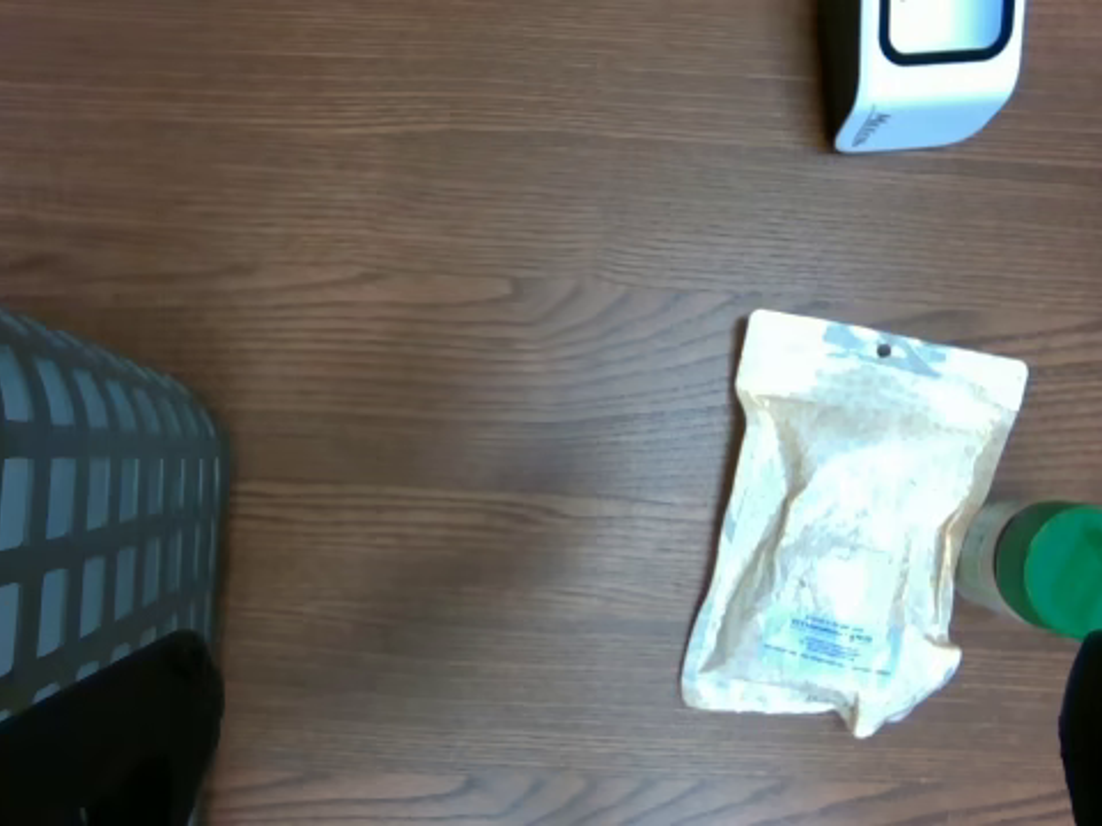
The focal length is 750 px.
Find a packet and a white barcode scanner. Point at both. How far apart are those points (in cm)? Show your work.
Packet: at (880, 411), depth ≈ 41.9 cm
White barcode scanner: at (921, 56), depth ≈ 38.4 cm
Difference across the image ≈ 18.5 cm
Depth difference = 41.9 - 38.4 = 3.5 cm
Total distance = √(difference across the image² + depth difference²) = √(18.5² + 3.5²) = 18.8 cm
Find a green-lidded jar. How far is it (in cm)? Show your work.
Location: (1052, 554)
Opposite edges: (1039, 624), (1075, 503)
Span in pixels = √((1075 - 1039)² + (624 - 503)²) = 126 px
Physical span ≈ 6.2 cm
Distance = focal length · physical span / span in pixels = 750 · 6.2 / 126 = 36.9 cm
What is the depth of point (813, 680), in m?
0.407
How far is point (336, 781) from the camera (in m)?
0.416
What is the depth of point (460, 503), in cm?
42.5
